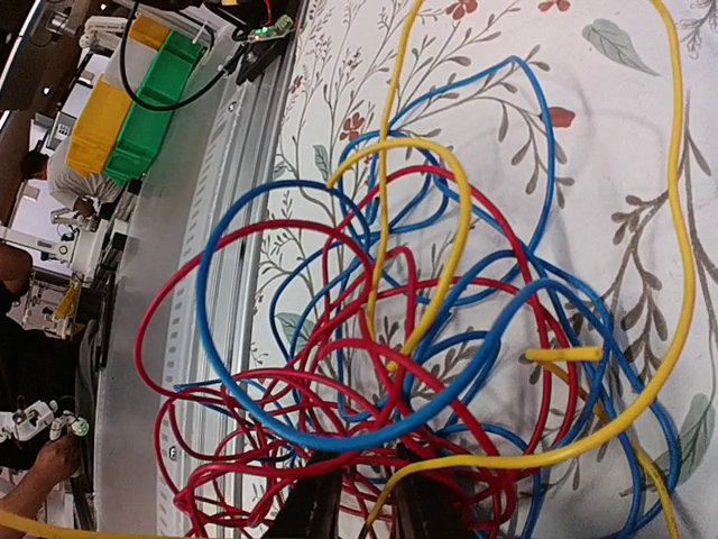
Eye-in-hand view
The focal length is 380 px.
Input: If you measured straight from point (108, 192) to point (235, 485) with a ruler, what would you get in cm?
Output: 270.0 centimeters.
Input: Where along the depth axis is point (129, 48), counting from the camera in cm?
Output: 53.9 centimeters.
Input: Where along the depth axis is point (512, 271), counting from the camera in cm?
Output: 9.4 centimeters.
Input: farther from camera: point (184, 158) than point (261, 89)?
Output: Yep.
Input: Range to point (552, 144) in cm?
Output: 9.1 centimeters.
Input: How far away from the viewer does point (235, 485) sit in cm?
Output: 16.0 centimeters.
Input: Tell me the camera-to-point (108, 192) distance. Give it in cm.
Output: 219.7 centimeters.
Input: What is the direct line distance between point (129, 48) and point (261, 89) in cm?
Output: 50.9 centimeters.
